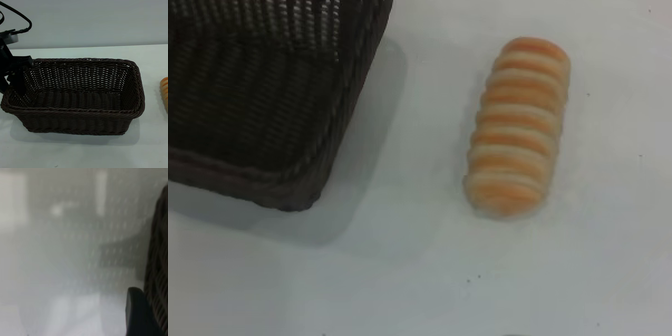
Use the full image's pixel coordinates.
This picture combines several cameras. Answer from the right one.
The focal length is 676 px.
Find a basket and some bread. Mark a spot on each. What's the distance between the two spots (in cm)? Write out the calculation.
Basket: pixel (198, 54), depth ≈ 57.6 cm
Bread: pixel (517, 125), depth ≈ 49.1 cm
Gap across the image ≈ 26.2 cm
Depth gap = 57.6 - 49.1 = 8.5 cm
Straight-line distance = √(gap across the image² + depth gap²) = √(26.2² + 8.5²) = 27.5 cm
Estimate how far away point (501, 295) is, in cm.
49.0
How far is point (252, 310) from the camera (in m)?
0.501
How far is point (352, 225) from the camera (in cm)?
52.0
